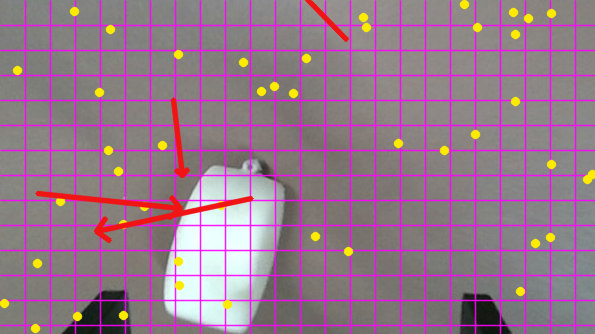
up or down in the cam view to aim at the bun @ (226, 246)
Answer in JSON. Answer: {"result": "up"}
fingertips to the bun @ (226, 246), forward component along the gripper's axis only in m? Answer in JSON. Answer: {"result_m": 0.039}
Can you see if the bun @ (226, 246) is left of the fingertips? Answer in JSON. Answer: {"result": true}
